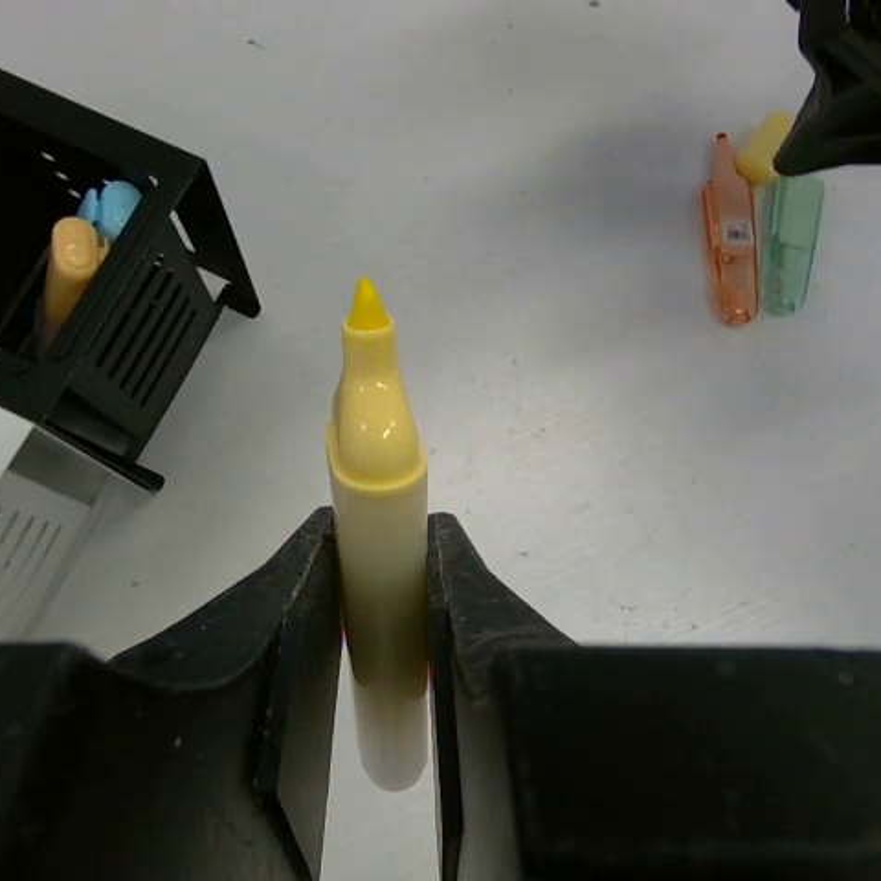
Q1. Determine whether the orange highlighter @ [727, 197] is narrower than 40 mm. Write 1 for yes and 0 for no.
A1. 1

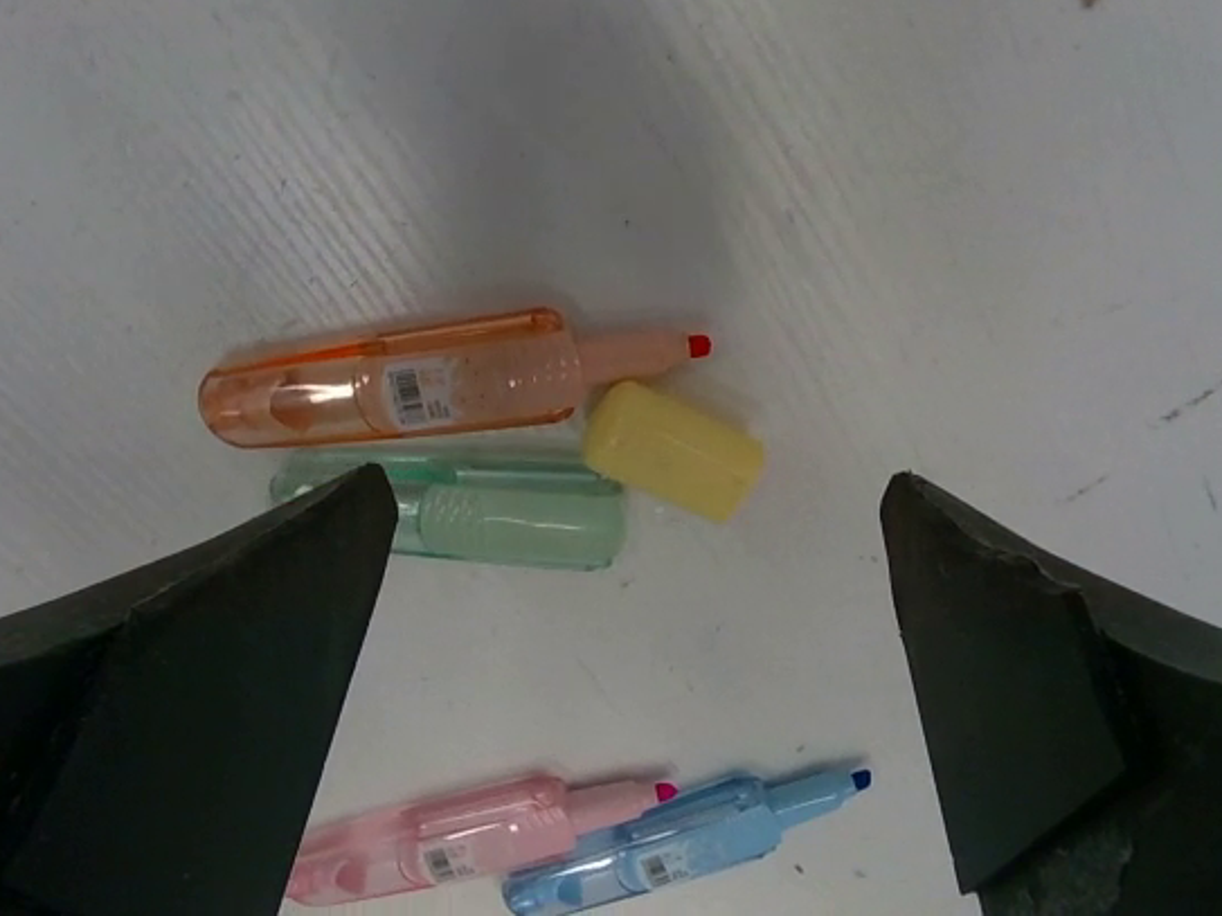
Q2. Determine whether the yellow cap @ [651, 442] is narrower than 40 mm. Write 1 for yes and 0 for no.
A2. 1

